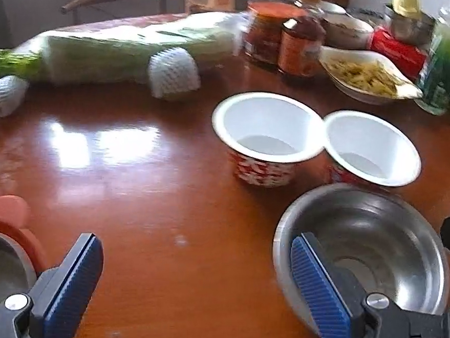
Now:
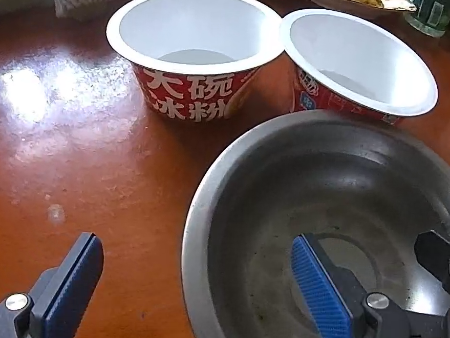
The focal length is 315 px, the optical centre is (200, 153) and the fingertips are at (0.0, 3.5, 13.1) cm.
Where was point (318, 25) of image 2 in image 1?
[346, 123]
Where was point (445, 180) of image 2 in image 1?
[424, 229]
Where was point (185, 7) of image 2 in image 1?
[260, 108]
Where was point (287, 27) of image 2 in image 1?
[326, 127]
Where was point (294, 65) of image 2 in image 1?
[329, 156]
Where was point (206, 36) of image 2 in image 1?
[272, 128]
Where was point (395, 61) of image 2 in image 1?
[396, 148]
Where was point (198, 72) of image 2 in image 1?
[275, 160]
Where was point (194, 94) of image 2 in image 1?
[269, 171]
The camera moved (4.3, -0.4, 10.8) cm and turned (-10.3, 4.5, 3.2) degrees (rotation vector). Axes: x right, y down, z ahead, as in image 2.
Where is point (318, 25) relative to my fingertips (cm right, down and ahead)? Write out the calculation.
Same point in image 1: (346, 123)
Lens distortion: too large to triangulate
Depth ≈ 19.5 cm
Right of the camera ≈ 8.2 cm
Down from the camera ≈ -8.9 cm
Offset = (right, down, depth) − fingertips = (8.2, -8.9, 19.5) − (0.0, 3.5, 13.1) = (8.2, -12.4, 6.4) cm
If I closed now, would that point be between the fingertips? no
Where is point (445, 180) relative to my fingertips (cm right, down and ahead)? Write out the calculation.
Same point in image 1: (424, 229)
Lens distortion: too large to triangulate
Depth ≈ 12.3 cm
Right of the camera ≈ 12.4 cm
Down from the camera ≈ 1.4 cm
Offset = (right, down, depth) − fingertips = (12.4, 1.4, 12.3) − (0.0, 3.5, 13.1) = (12.4, -2.1, -0.8) cm
If I closed now, would that point be between the fingertips? no
